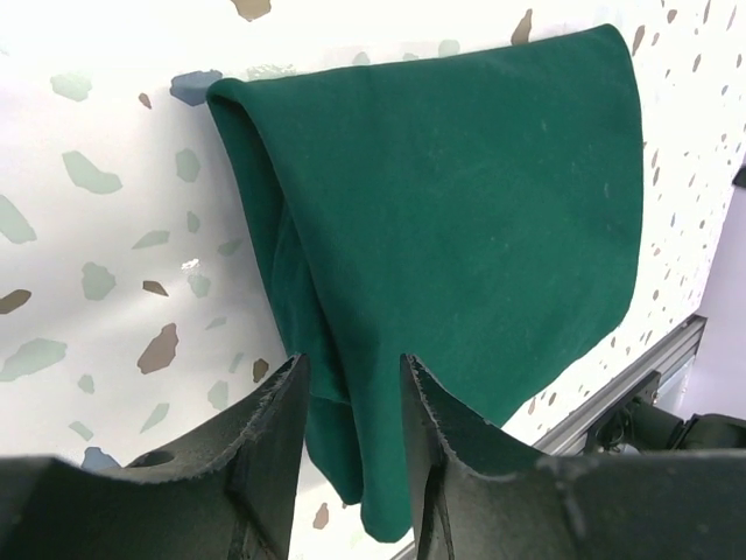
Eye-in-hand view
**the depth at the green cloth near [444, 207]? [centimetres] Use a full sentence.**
The green cloth near [444, 207] appears at a camera distance of 19.0 cm.

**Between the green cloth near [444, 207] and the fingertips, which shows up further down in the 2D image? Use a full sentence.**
In the 2D image, the fingertips appear further down.

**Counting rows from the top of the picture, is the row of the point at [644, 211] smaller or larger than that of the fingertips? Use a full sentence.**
The row number is smaller for the point at [644, 211].

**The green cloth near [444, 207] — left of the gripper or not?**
No.

